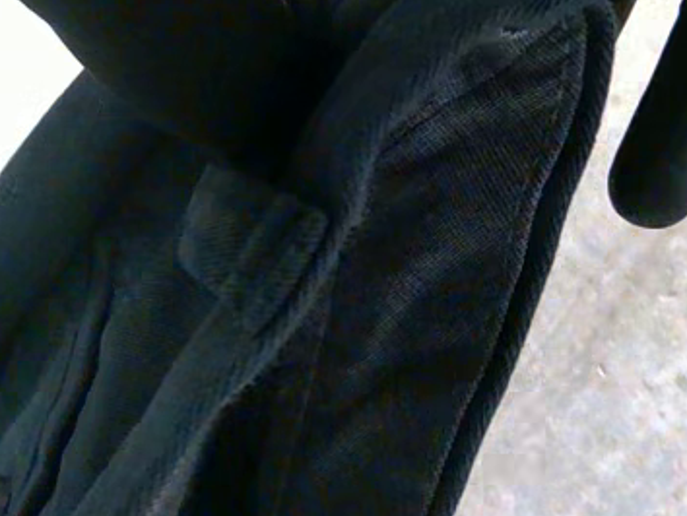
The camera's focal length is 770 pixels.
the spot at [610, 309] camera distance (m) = 0.706
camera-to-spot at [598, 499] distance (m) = 0.695
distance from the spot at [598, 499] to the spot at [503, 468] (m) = 0.093
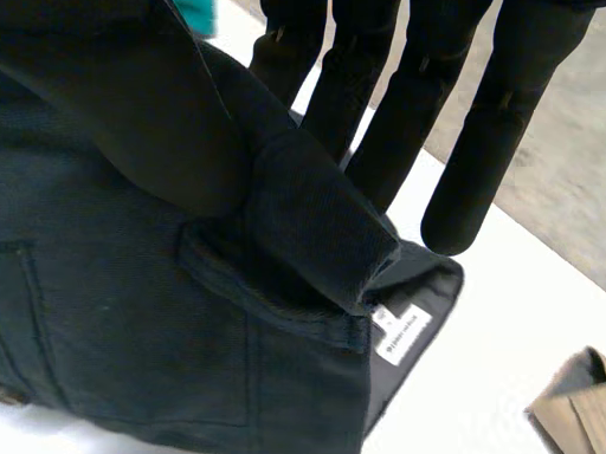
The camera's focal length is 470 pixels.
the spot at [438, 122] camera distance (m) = 0.676
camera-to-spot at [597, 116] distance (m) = 0.570
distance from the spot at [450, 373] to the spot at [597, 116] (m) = 0.433
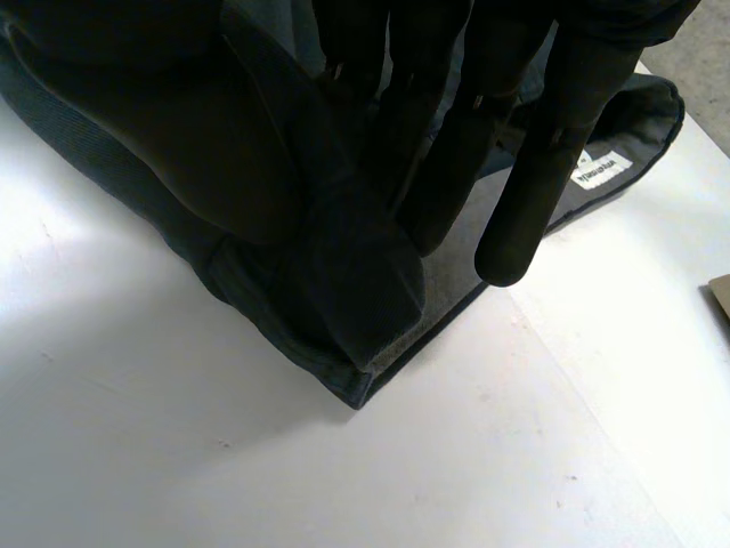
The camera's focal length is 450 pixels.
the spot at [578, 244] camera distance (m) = 0.257
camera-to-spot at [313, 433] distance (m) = 0.133
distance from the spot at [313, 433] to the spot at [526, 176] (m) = 0.095
